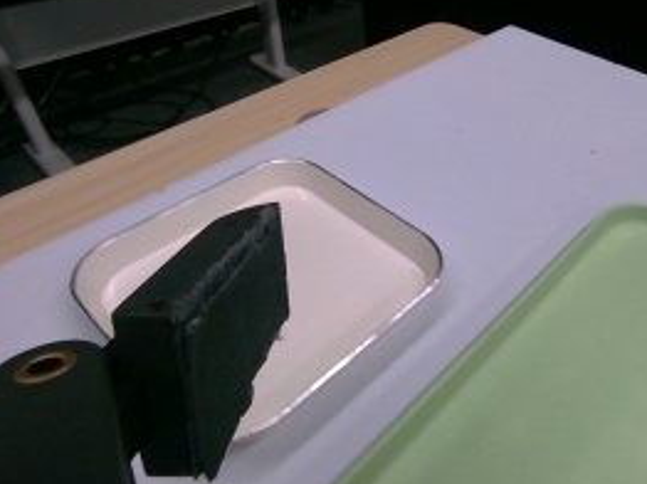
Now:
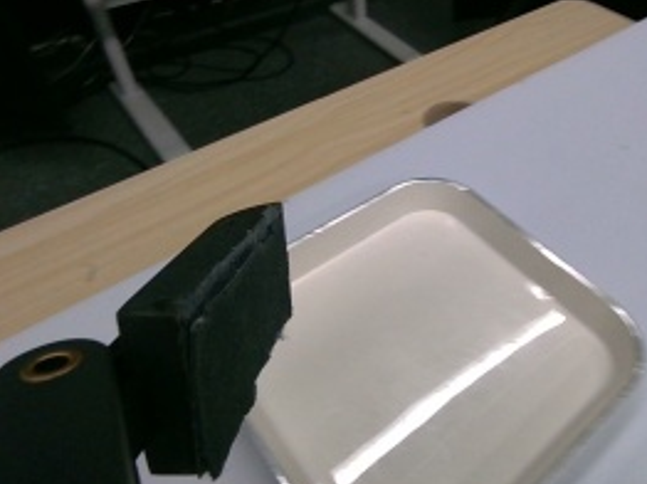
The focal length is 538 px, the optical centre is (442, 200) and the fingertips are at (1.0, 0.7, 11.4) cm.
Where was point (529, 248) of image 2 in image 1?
[366, 205]
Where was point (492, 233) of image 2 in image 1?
[337, 198]
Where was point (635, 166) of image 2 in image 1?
[468, 143]
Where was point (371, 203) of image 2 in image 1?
[230, 182]
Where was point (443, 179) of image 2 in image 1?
[298, 159]
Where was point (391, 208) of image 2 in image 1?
[249, 186]
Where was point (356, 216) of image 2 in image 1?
[215, 193]
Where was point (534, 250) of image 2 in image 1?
[370, 207]
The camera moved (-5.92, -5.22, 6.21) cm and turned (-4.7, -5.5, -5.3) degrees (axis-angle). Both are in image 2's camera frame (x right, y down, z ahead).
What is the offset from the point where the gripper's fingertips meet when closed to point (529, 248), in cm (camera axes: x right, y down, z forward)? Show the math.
Same point in image 1: (366, 205)
Lens distortion: small
Corrected for the turn = (366, 205) rotated by (4.7, 5.5, 5.3) degrees = (420, 156)
Disparity in x = 420 - 529 = -109 px
Pixels from centre = 420 - 442 = -22 px
Depth = (focal length * move right - pixels from centre * move ahead) / disparity = (538 * (-5.92) - (-22) * 6.21) / (-109) = (-3184.96 - (-136.62)) / (-109) = -3048.34 / (-109) = 28.0 cm
Right of the camera = (x - centre x) * depth / focal length = (529 - 442) * 28.0 / 538 = 4.5 cm
Down from the camera = (y - centre y) * depth / focal length = (248 - 200) * 28.0 / 538 = 2.5 cm
Offset = (right, down, depth) - fingertips = (4.5, 2.5, 28.0) - (1.0, 0.7, 11.4) = (3.5, 1.8, 16.6) cm
Between the fingers? no
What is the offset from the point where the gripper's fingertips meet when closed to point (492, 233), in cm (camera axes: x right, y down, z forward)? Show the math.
Same point in image 1: (337, 198)
Lens distortion: small
Corrected for the turn = (337, 198) rotated by (4.7, 5.5, 5.3) degrees = (392, 147)
Disparity in x = 392 - 492 = -100 px
Pixels from centre = 392 - 442 = -50 px
Depth = (focal length * move right - pixels from centre * move ahead) / disparity = (538 * (-5.92) - (-50) * 6.21) / (-100) = (-3184.96 - (-310.5)) / (-100) = -2874.46 / (-100) = 28.7 cm
Right of the camera = (x - centre x) * depth / focal length = (492 - 442) * 28.7 / 538 = 2.7 cm
Down from the camera = (y - centre y) * depth / focal length = (233 - 200) * 28.7 / 538 = 1.8 cm
Offset = (right, down, depth) - fingertips = (2.7, 1.8, 28.7) - (1.0, 0.7, 11.4) = (1.7, 1.1, 17.3) cm
Between the fingers? no
